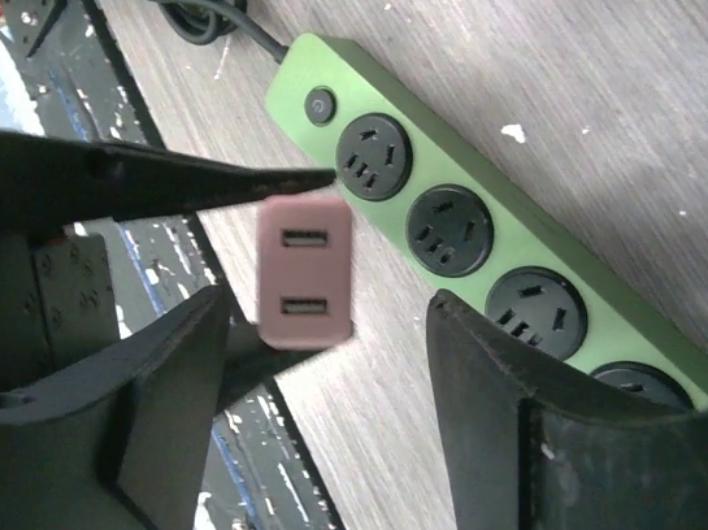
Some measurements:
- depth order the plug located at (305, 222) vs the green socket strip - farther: the green socket strip
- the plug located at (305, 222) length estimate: 4.1 centimeters
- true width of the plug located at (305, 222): 2.4 centimeters
